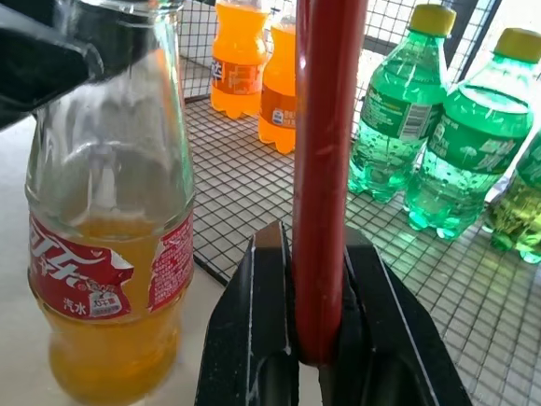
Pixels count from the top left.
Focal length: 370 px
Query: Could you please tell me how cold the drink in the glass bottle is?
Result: I'm sorry, but I can't tell the drink's temperature from a photo.
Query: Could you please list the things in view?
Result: Glass bottle, plastic drink bottles, red rod, wire mesh, black gripper
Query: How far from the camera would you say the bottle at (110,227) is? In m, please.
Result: 0.122
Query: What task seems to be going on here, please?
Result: Holding a red rod near drink bottles
